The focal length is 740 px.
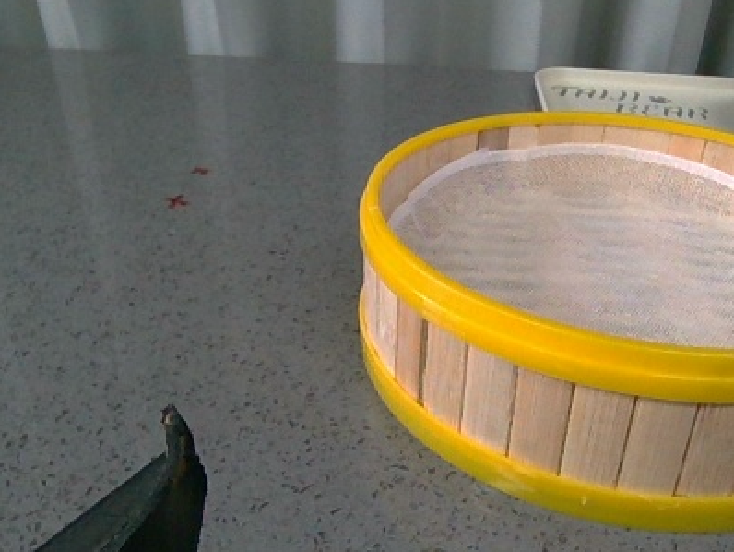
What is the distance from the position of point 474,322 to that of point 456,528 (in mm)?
66

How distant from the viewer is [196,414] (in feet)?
0.905

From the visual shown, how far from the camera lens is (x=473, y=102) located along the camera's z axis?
2.108ft

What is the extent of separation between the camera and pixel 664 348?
198 millimetres

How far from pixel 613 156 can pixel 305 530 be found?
0.844ft

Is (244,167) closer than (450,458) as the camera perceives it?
No

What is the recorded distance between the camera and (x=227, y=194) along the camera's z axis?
456mm

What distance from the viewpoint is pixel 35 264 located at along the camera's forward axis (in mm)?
381

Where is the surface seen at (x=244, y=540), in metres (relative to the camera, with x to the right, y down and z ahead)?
(-0.037, 0.080, 0.224)

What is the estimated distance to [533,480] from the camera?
0.229 m

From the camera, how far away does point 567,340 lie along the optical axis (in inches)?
8.05

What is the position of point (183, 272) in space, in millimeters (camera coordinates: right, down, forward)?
(-89, -1, 371)

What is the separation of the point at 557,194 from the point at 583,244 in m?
0.051

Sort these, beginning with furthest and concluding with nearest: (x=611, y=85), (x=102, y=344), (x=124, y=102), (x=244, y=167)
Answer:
(x=611, y=85), (x=124, y=102), (x=244, y=167), (x=102, y=344)

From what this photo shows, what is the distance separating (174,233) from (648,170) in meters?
0.255

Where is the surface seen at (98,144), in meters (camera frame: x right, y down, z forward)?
(-0.185, -0.090, 0.535)

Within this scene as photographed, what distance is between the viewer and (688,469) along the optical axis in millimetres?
211

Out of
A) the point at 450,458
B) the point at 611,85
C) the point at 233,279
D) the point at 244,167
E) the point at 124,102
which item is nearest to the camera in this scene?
the point at 450,458

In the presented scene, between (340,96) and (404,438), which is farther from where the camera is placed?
(340,96)

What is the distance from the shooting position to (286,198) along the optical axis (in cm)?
45.0

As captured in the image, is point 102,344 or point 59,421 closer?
point 59,421

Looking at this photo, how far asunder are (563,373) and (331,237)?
0.716 ft

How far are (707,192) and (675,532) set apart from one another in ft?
0.666
